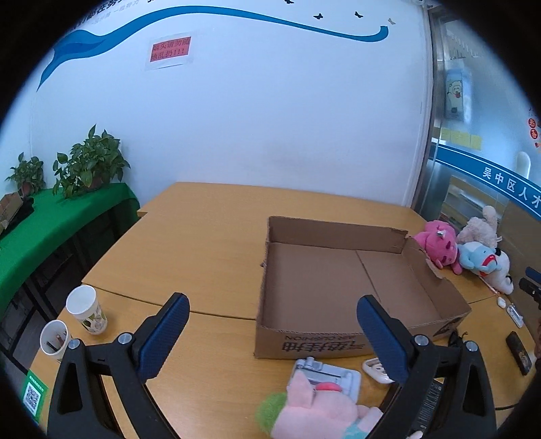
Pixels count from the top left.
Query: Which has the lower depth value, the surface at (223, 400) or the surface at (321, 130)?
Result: surface at (223, 400)
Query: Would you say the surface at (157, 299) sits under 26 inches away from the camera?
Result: yep
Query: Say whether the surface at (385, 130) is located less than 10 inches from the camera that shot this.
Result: nope
